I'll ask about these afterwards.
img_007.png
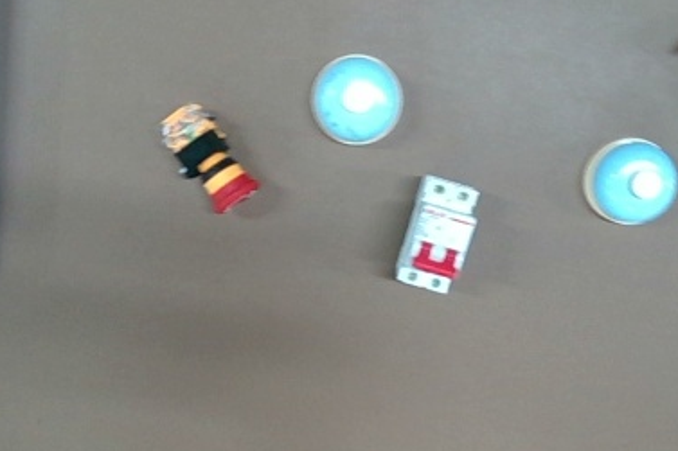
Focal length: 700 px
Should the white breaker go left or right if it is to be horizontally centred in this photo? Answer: left
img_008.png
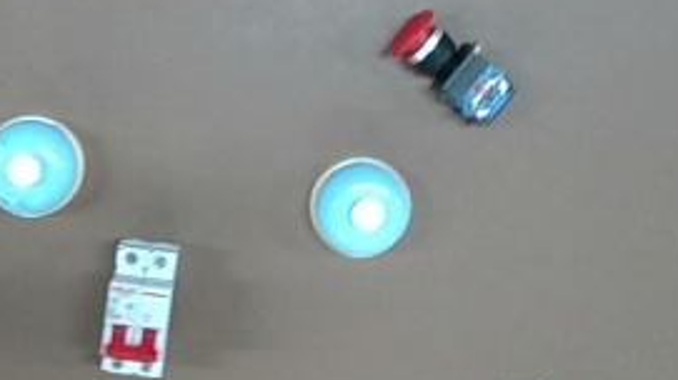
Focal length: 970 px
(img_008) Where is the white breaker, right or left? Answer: left
